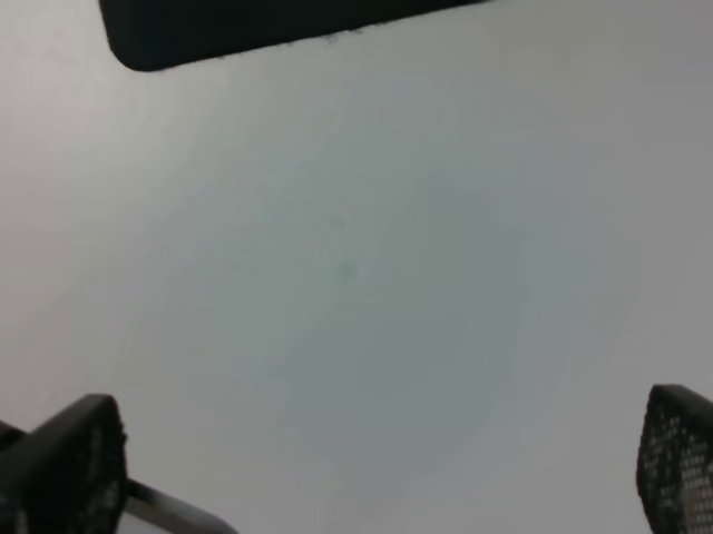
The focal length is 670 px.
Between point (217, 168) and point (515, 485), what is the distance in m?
0.251

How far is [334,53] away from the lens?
1.285 ft

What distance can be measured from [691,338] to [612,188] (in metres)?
0.098

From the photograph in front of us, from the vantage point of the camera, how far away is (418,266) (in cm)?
39.1

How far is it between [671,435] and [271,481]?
0.308 metres

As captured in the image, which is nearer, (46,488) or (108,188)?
(46,488)

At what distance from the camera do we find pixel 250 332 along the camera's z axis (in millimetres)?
388

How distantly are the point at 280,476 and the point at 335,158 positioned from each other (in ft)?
0.611

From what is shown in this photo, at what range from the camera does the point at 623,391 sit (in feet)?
1.280

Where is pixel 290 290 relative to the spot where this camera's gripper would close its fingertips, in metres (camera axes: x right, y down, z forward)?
(-0.042, -0.019, 0.269)

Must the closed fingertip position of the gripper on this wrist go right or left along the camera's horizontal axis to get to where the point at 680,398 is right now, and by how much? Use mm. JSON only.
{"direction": "right", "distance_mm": 48}

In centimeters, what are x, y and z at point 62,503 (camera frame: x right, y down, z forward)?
(-4.2, 3.3, 9.7)

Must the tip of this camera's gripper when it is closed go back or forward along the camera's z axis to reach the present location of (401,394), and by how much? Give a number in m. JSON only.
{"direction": "forward", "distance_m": 0.269}

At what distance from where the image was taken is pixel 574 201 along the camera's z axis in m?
0.393

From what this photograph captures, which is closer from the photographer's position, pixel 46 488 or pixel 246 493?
pixel 46 488

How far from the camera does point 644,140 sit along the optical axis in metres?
0.394

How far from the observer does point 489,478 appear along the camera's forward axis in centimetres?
38.8

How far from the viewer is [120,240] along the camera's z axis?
389 mm

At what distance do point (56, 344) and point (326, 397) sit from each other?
0.158 metres

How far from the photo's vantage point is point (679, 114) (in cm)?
39.5

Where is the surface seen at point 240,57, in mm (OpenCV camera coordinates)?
(-66, -124, 391)

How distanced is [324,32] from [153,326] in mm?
196

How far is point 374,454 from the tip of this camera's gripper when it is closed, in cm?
27.8

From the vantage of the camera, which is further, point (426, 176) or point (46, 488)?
point (426, 176)

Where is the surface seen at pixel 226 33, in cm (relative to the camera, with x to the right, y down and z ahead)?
(-7.3, -13.7, 38.8)
